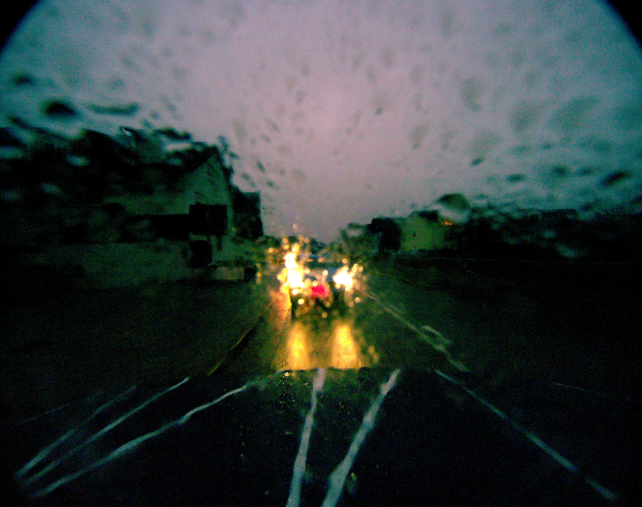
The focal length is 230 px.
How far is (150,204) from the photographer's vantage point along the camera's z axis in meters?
13.9

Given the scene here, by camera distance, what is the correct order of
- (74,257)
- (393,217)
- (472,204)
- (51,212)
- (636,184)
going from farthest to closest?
(393,217) > (472,204) > (51,212) > (636,184) > (74,257)

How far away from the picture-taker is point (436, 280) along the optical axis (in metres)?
10.6

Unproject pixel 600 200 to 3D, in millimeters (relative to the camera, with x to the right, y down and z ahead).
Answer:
(15792, -3153, 12783)

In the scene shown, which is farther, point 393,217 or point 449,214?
point 393,217

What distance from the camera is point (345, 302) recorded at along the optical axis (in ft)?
21.9

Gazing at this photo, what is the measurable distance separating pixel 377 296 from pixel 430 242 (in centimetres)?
3698

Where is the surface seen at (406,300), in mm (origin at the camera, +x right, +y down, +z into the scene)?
(2835, 1503, 7560)

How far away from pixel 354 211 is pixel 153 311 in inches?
2268

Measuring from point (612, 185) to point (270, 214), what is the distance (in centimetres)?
2385

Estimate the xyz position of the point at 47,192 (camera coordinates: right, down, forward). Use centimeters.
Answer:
(-1645, -378, 1349)

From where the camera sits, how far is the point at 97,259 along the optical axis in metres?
10.7

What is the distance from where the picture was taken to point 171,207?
46.0 ft

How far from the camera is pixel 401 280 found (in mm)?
12807

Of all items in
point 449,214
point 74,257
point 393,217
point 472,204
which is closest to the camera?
point 74,257

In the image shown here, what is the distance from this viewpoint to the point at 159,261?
1106 cm

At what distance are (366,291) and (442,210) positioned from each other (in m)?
37.8

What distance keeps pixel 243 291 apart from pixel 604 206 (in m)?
20.1

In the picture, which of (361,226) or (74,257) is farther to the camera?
(361,226)

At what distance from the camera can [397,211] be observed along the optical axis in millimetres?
63061

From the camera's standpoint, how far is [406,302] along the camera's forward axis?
735 centimetres

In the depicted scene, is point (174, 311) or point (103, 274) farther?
point (103, 274)

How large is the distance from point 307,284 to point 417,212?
4258cm
